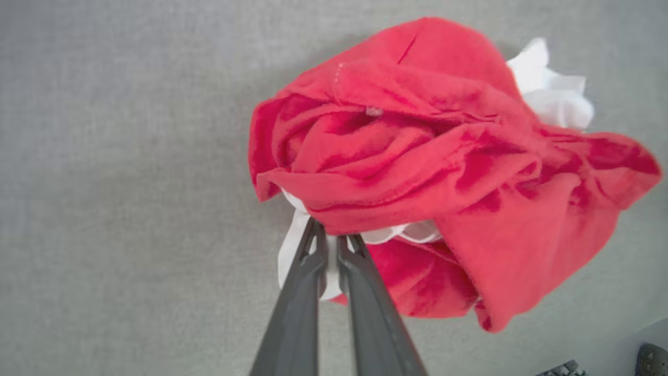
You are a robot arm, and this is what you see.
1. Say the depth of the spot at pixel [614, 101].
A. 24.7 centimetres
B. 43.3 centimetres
A
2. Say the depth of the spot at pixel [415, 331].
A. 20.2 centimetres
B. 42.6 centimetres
A
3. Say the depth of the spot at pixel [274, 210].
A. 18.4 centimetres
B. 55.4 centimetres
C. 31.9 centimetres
A
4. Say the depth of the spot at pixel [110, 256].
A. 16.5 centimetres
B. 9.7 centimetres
A
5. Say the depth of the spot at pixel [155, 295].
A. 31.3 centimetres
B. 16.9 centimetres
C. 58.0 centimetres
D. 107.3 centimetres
B
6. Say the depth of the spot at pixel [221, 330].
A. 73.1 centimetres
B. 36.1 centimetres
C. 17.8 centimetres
C
